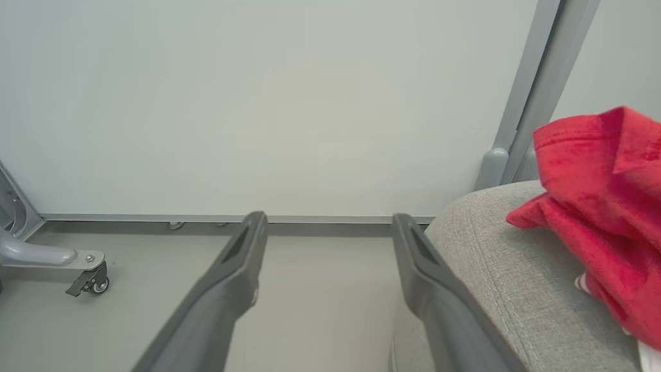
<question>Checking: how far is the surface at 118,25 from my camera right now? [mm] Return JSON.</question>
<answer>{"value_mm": 439}</answer>
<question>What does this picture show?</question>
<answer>A gripper's two grey fingers point towards a white panel on a grey floor, with red fabric lying on a rounded, cloth-covered piece of furniture at the right and a caster wheel at the left.</answer>
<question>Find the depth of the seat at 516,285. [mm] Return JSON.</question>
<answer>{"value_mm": 210}</answer>
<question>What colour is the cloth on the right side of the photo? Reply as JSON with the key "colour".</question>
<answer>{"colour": "red"}</answer>
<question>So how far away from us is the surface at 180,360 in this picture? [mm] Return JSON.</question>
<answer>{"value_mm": 59}</answer>
